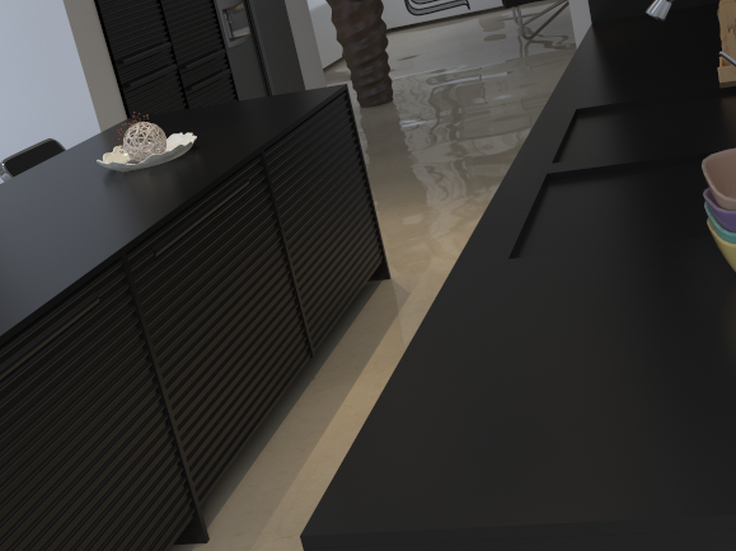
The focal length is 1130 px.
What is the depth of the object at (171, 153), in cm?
384.7
